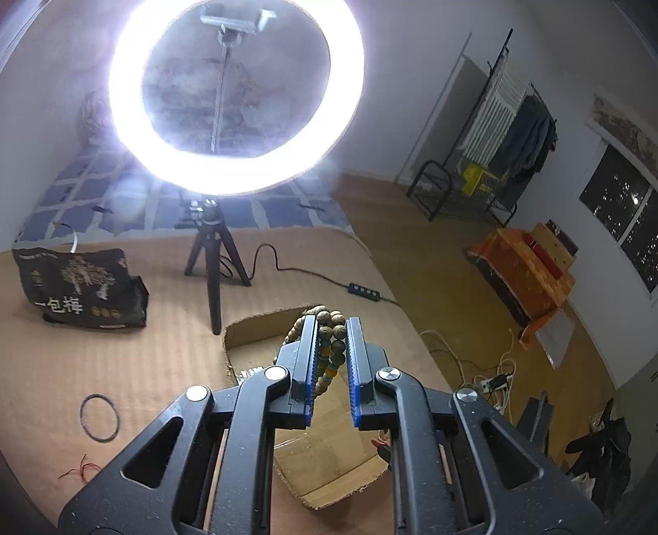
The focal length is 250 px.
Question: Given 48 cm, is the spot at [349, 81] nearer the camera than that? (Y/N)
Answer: Y

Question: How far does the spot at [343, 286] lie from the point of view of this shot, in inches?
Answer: 20.7 in

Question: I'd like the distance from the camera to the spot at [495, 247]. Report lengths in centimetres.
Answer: 135.9 cm

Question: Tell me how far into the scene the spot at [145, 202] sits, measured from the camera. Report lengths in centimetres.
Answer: 50.5 cm

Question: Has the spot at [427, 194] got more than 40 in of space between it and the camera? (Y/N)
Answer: Y

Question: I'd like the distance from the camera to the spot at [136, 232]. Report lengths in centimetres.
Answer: 43.2 cm

